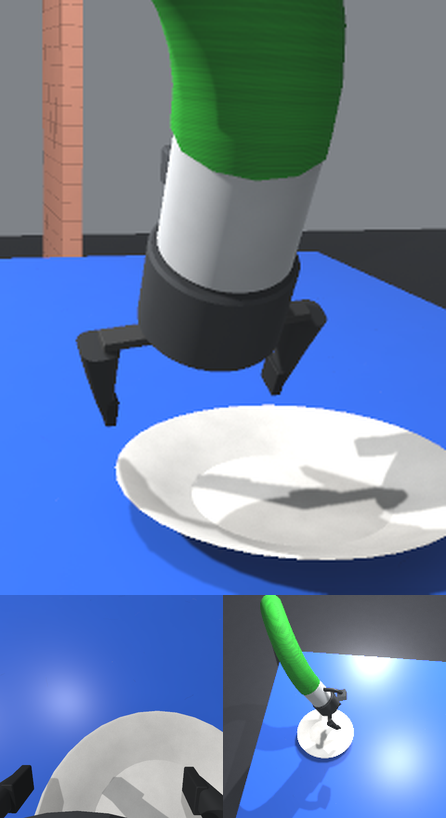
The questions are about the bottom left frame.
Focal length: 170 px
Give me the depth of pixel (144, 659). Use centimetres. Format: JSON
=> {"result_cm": 20.6}
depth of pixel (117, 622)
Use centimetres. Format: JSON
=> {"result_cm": 22.0}
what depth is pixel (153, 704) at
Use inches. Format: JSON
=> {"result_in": 7.5}
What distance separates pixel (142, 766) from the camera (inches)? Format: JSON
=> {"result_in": 6.6}
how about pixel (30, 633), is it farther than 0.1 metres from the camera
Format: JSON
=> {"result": true}
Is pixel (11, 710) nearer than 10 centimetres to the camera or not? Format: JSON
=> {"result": false}
